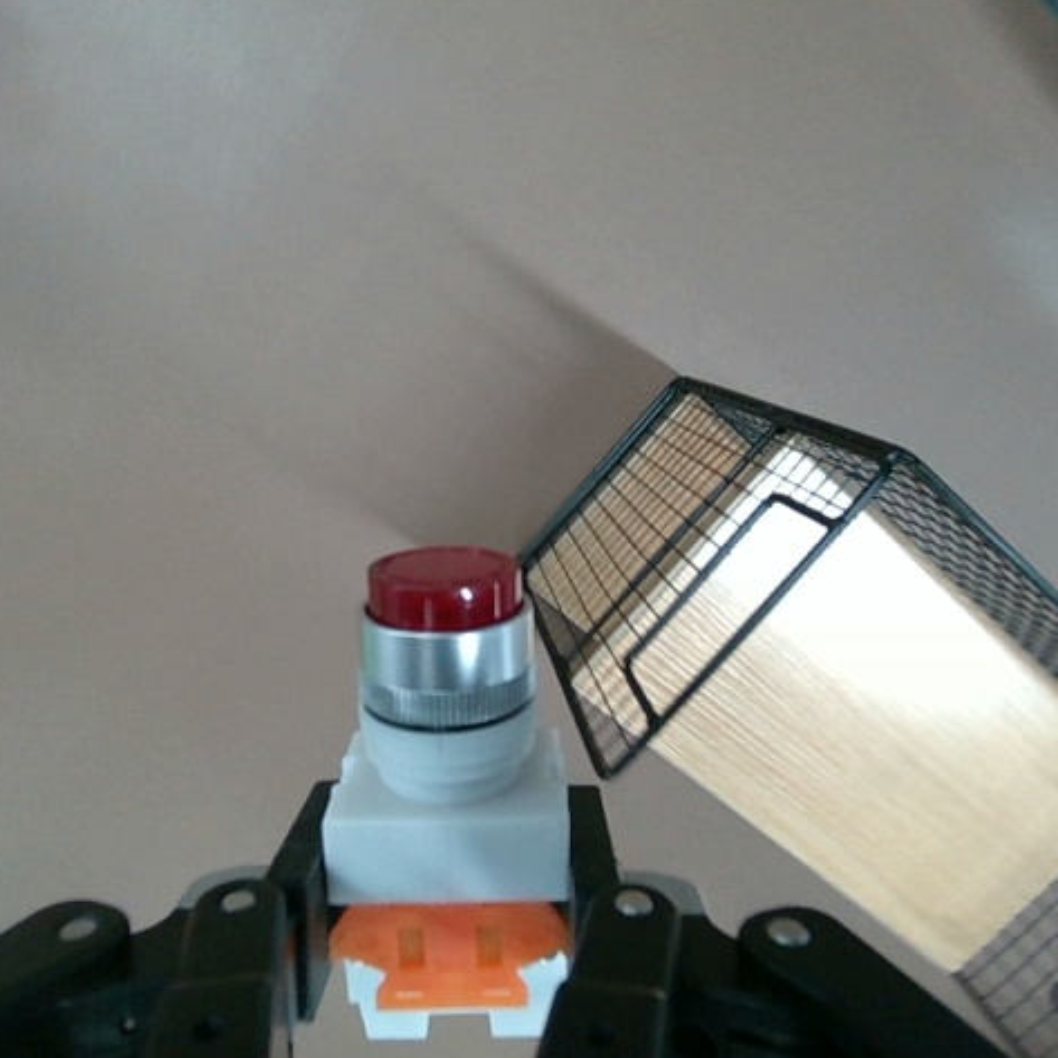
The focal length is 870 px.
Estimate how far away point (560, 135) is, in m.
0.482
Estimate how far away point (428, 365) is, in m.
0.509
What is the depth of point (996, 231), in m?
0.522
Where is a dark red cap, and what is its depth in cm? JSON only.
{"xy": [450, 591], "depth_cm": 12.8}
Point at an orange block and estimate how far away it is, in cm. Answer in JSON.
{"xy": [446, 956], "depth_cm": 13.4}
